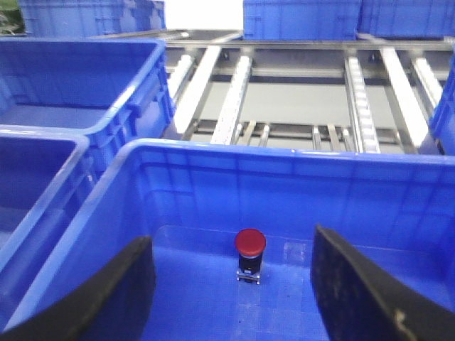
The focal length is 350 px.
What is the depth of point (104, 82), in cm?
77.7
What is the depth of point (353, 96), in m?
0.844
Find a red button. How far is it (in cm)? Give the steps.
Pixel: (250, 239)
Endpoints: (234, 242), (265, 242)
Span in pixels = 265 - 234 = 31 px
Real span ≈ 3.7 cm
Distance = focal length · real span / span in pixels = 350 · 3.7 / 31 = 41.8 cm
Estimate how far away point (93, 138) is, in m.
0.472
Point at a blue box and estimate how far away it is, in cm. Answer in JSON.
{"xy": [384, 18], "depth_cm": 155.5}
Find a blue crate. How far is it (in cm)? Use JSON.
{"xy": [187, 195], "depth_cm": 48.9}
